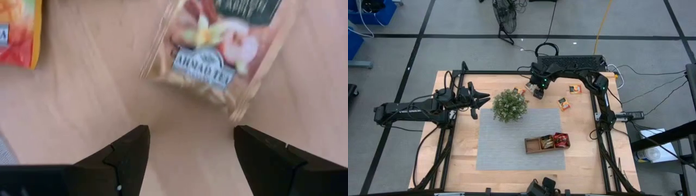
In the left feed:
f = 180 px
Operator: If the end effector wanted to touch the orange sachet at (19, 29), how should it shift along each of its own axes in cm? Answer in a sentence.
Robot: That's 9.4 cm to the left, 5.8 cm up and 0.5 cm forward.
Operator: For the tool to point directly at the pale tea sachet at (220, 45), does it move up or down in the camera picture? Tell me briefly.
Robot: Up, as the camera sees it.
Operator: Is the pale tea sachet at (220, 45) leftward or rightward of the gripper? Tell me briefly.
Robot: Right!
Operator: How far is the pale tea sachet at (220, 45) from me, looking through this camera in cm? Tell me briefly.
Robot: Approximately 9.3 cm.
